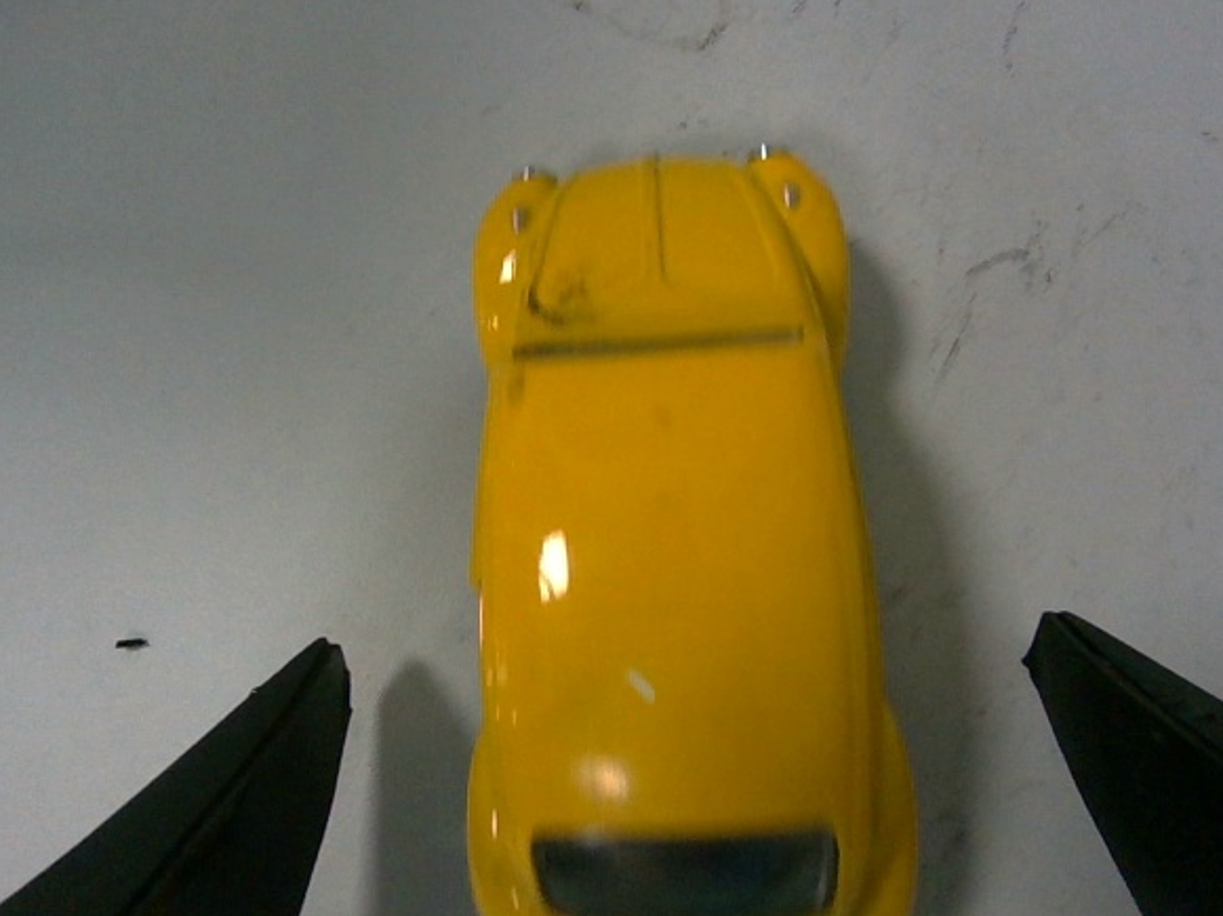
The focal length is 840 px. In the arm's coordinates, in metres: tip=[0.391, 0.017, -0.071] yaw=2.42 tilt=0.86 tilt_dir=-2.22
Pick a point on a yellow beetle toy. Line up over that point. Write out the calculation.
Yellow beetle toy: at (662, 580)
Going straight down, the gripper lands at: (653, 648)
Offset right in the image ~ 0.000 m
Offset up in the image ~ 0.004 m
Image right, in the arm's axes = (cos(yaw), sin(yaw)) = (cos(2.42), sin(2.42)) = (-0.751, 0.661)
Image up, in the arm's axes = (-sin(yaw), cos(yaw)) = (-0.661, -0.751)
Move = offset right * image right + offset up * image up = 0.000 * (-0.751, 0.661) + 0.004 * (-0.661, -0.751) = (-0.003, -0.003) m
Target = tip + move = (0.391, 0.017) + (-0.003, -0.003) = (0.388, 0.014) m
Distance to move = sqrt((-0.003)**2 + (-0.003)**2) = 0.004 m
Already lined up (within 0.02 m)? 0.004 < 0.02, so yes
